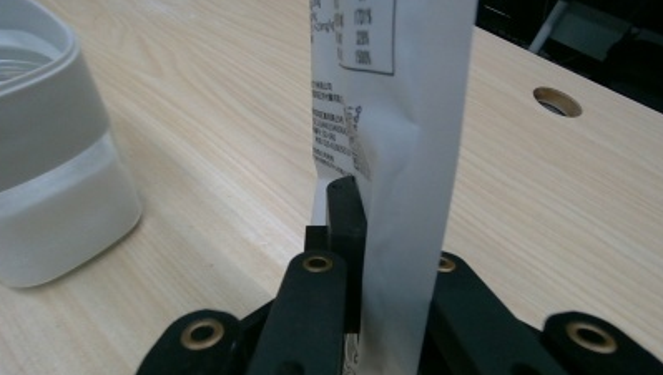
[request] Please tell me the depth of the spot at 441,269 as seen from the camera.
Options: 122 mm | 75 mm
[reply] 75 mm
[request] the camera and the spot at 271,271 more than 400 mm apart?
Options: No | Yes
[reply] No
[request] What's the camera's distance to the spot at 597,24?
Options: 1289 mm | 1906 mm
[reply] 1289 mm
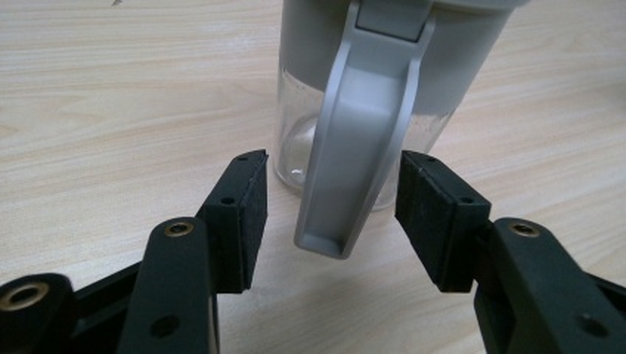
[request] Please tell me the depth of the spot at 368,310 as seen from the camera.
Options: 240 mm | 76 mm | 43 mm | 135 mm
[reply] 135 mm
[request] the camera and the spot at 238,300 more than 300 mm apart?
Options: No | Yes
[reply] No
[request] What's the camera's distance to the spot at 619,202?
Options: 292 mm | 195 mm
[reply] 195 mm
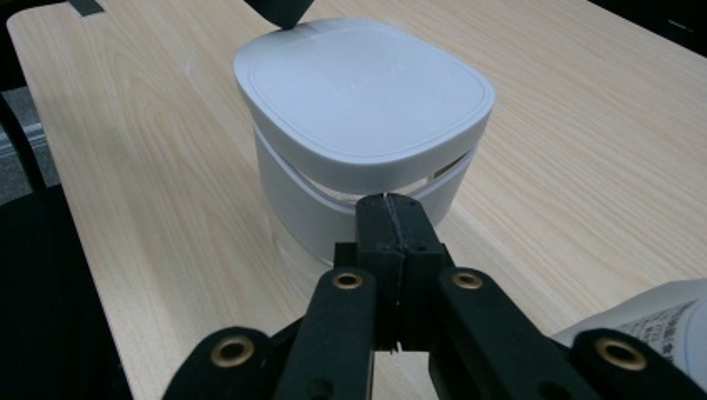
[request] Please tell me the depth of the spot at 619,264 as seen from the camera.
Options: 489 mm | 1066 mm | 103 mm | 225 mm
[reply] 225 mm
[request] the camera and the spot at 240,184 more than 590 mm apart?
Options: No | Yes
[reply] No
[request] What's the camera's distance to the spot at 572,87?
Options: 634 mm | 339 mm | 1185 mm
[reply] 339 mm
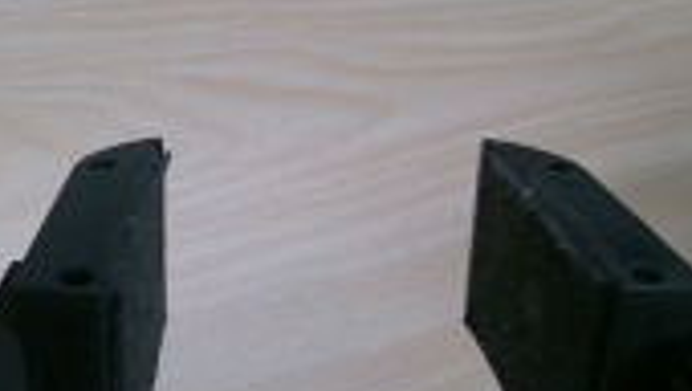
[request] Please tell me the depth of the spot at 274,38 as seen from the camera.
Options: 279 mm | 98 mm | 139 mm | 197 mm
[reply] 279 mm
[request] the camera and the spot at 616,311 more than 110 mm apart?
Options: No | Yes
[reply] No
[request] What's the camera's distance to the spot at 567,352?
Options: 136 mm | 89 mm
[reply] 89 mm
